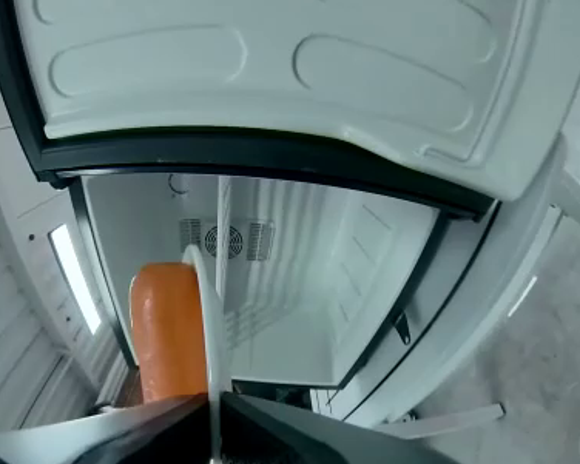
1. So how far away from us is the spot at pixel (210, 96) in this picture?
14.2 cm.
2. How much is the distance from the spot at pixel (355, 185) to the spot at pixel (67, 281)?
222.9 cm.
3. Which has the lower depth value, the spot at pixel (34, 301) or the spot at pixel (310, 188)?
The spot at pixel (310, 188).
